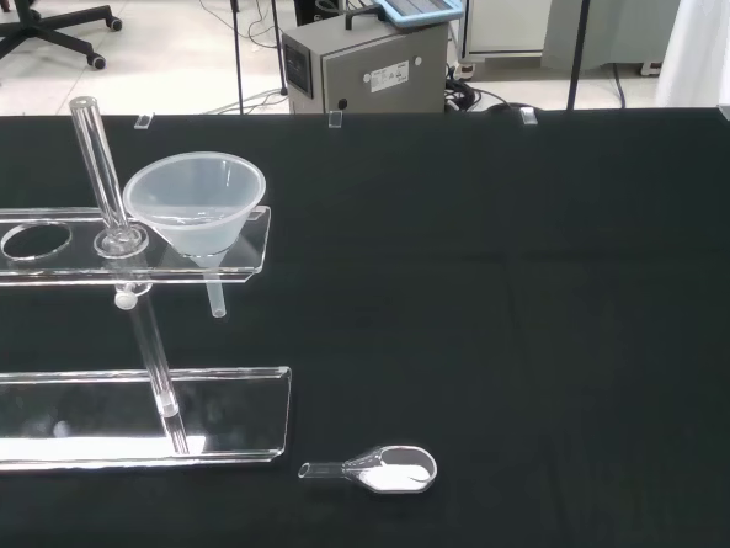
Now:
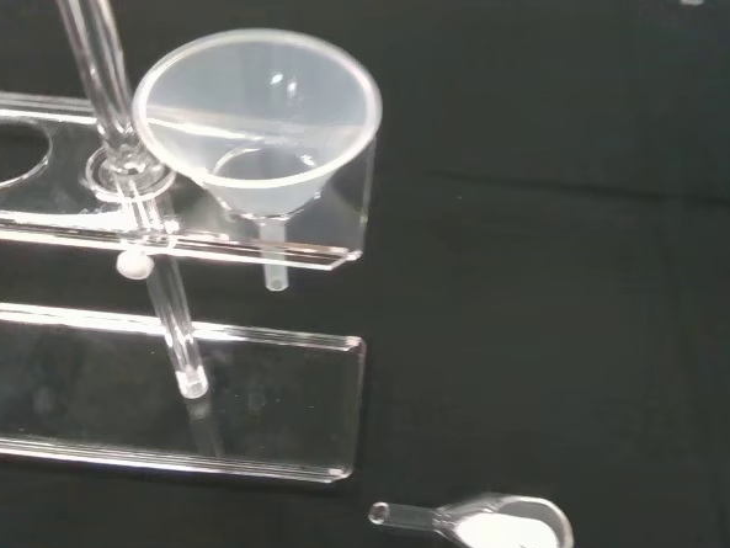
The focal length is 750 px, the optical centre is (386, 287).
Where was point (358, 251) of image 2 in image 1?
[261, 266]
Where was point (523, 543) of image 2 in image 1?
[406, 480]
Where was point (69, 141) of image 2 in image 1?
[83, 230]
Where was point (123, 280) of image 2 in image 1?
[113, 349]
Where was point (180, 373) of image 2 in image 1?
[157, 397]
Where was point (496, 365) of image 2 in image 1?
[388, 376]
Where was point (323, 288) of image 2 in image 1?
[260, 340]
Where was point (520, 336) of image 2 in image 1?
[404, 356]
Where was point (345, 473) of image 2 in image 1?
[279, 451]
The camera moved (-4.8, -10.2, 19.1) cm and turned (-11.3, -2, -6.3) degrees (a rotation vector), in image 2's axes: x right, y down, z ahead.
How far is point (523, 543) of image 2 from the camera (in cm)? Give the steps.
Same point in image 1: (406, 480)
Lens distortion: small
With the camera's turn undone = (406, 480) rotated by (11.3, 2, 6.3) degrees = (419, 331)
Parallax in y = 331 - 543 = -212 px
Pixels from centre = 331 - 287 = 44 px
Depth = (focal length * move down - pixels from centre * move ahead) / parallax = (750 * (-10.2) - 44 * 19.1) / (-212) = (-7650 - 840.4) / (-212) = -8490.4 / (-212) = 40.0 cm
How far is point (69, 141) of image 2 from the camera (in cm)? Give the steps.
Same point in image 1: (83, 230)
Lens distortion: small
With the camera's turn undone = (83, 230) rotated by (11.3, 2, 6.3) degrees = (118, 46)
Parallax in y = 46 - 141 = -95 px
Pixels from centre = 46 - 287 = -241 px
Depth = (focal length * move down - pixels from centre * move ahead) / parallax = (750 * (-10.2) - (-241) * 19.1) / (-95) = (-7650 - (-4603.1)) / (-95) = -3046.9 / (-95) = 32.1 cm
